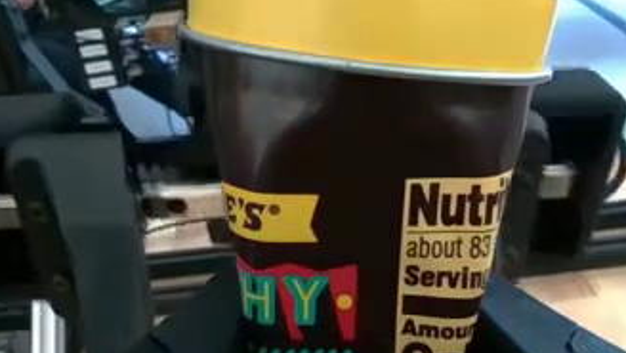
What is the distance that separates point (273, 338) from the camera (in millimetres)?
76

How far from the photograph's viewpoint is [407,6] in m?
0.058

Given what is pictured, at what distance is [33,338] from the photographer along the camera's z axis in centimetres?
49.4

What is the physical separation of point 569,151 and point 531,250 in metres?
0.036

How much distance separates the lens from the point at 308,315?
0.073 meters

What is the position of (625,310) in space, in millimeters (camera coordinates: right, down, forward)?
(252, 108, 505)

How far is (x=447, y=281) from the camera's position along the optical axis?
7.2 centimetres

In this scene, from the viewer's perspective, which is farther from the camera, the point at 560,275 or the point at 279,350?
the point at 560,275

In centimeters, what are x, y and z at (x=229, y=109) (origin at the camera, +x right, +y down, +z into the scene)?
(-0.9, -0.7, 6.7)

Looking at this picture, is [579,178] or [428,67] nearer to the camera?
[428,67]

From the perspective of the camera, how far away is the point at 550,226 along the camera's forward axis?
0.633ft

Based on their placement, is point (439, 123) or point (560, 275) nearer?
point (439, 123)

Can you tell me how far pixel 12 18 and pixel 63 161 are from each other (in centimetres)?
34.6

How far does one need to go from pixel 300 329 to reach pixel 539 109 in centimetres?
11.4

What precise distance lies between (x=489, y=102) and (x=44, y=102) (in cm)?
13.1

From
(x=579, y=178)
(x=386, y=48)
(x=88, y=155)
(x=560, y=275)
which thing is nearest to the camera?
(x=386, y=48)

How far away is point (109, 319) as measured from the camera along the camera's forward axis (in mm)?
131

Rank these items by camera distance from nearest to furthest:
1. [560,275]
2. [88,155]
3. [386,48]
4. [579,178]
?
1. [386,48]
2. [88,155]
3. [579,178]
4. [560,275]

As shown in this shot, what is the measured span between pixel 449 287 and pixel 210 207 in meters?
0.107

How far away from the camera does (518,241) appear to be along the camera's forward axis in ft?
0.547

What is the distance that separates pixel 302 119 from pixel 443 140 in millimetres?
15

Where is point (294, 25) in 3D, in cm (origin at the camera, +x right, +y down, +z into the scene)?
(-0.2, -1.5, 6.1)

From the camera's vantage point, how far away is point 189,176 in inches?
6.71
